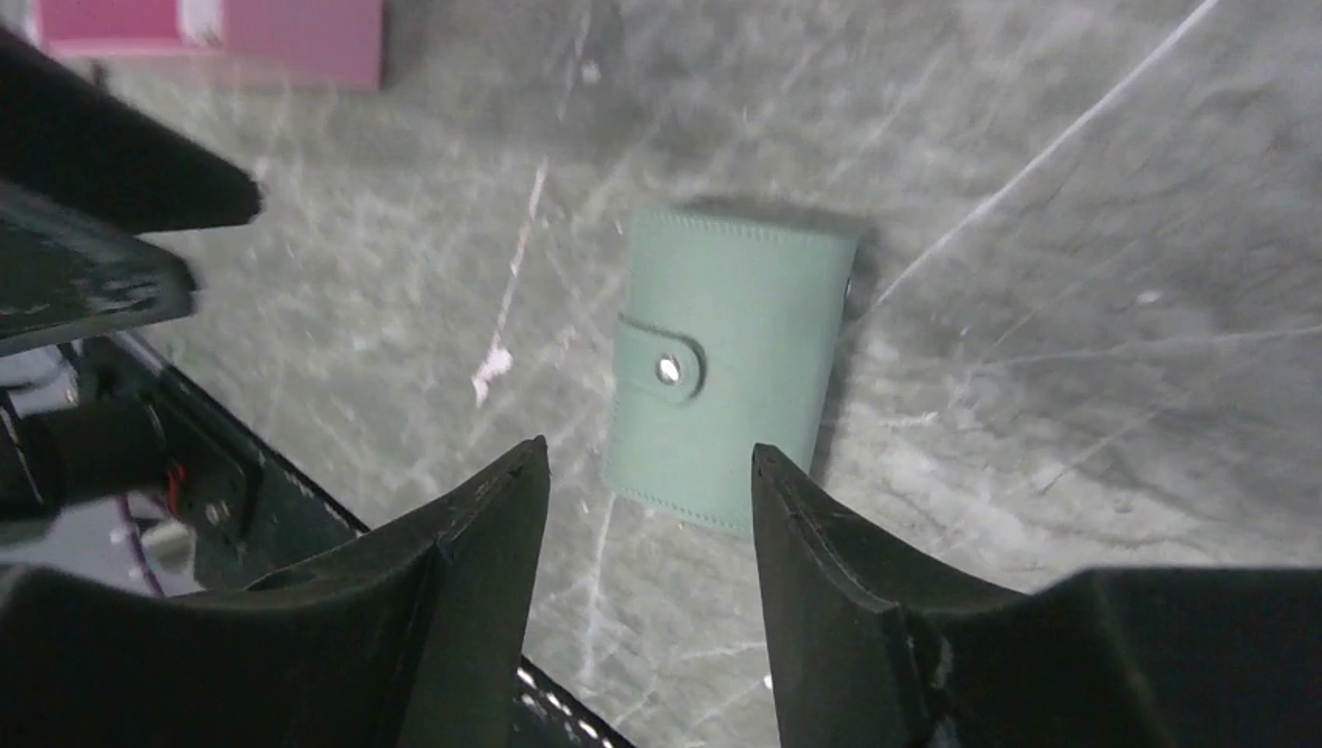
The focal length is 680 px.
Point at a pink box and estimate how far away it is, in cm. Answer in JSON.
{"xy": [236, 42], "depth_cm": 24.9}
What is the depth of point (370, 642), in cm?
6.1
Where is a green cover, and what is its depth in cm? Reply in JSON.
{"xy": [736, 279], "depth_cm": 22.4}
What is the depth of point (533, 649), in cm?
31.8
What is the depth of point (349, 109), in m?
0.325
